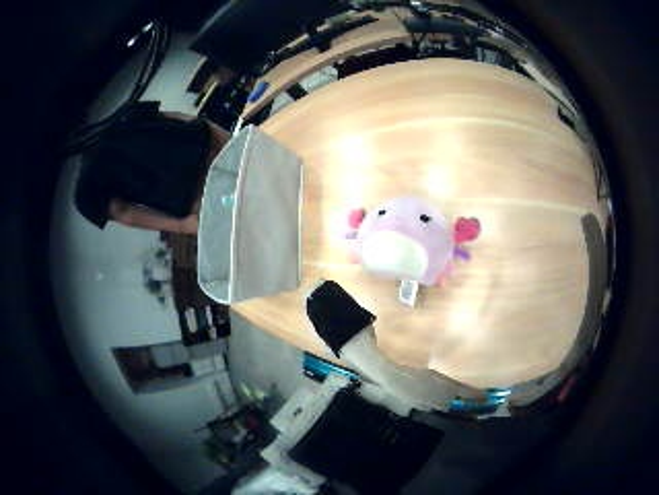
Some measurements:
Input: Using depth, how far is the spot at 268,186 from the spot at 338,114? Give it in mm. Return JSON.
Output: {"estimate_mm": 260}
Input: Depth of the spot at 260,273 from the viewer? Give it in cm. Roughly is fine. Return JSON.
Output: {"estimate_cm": 25}
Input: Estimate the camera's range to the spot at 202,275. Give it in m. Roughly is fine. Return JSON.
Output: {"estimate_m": 0.33}
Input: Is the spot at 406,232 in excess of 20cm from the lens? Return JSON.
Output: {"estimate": false}
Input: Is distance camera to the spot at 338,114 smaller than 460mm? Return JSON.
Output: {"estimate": true}
